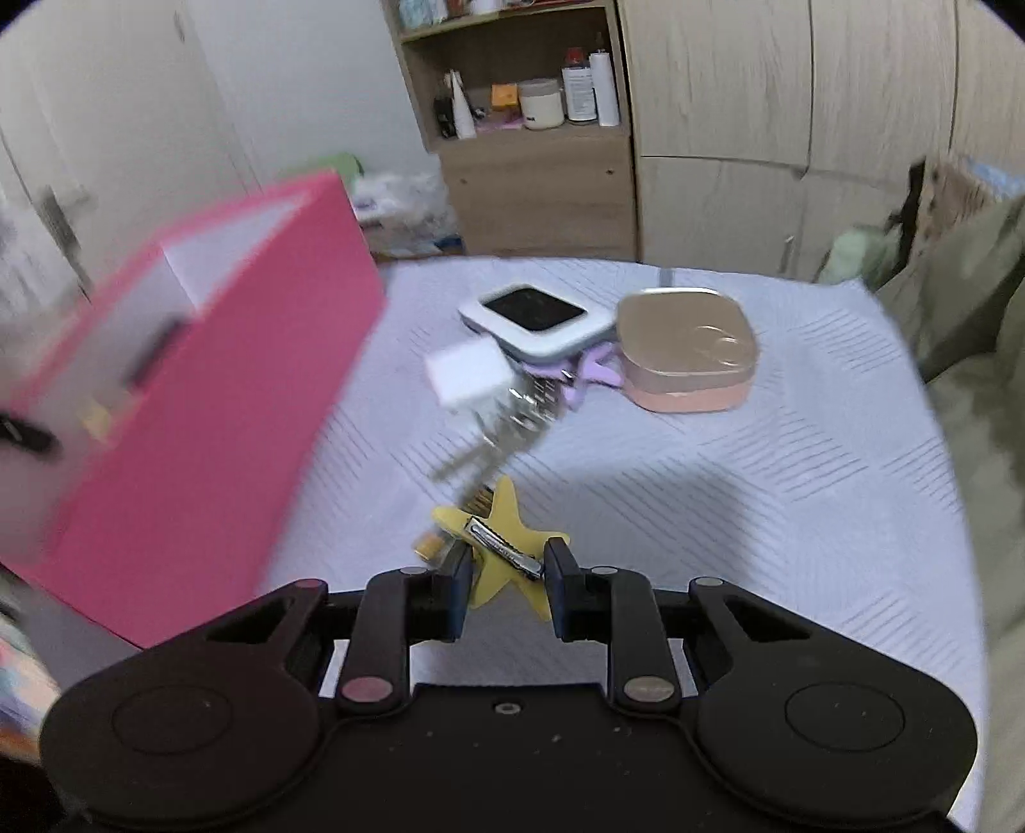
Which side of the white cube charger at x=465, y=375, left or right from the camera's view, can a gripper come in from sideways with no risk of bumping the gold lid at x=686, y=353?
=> Left.
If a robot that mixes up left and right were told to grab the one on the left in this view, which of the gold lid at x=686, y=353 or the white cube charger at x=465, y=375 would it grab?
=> The gold lid.
